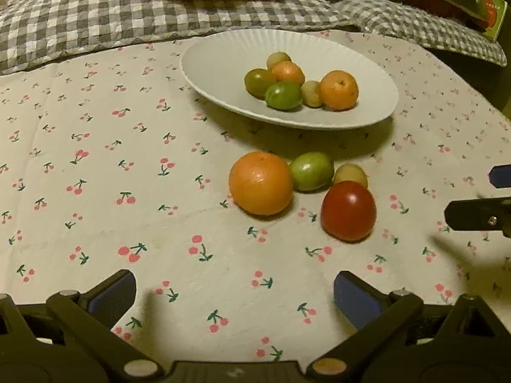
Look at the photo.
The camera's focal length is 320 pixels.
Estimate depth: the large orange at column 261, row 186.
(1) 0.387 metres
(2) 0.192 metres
2
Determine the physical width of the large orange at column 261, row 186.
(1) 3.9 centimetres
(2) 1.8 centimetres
1
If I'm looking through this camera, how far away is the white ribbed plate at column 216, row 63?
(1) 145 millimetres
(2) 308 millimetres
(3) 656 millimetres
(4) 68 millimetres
2
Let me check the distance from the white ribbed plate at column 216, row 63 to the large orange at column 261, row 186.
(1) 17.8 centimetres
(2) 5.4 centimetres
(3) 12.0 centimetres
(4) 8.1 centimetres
1
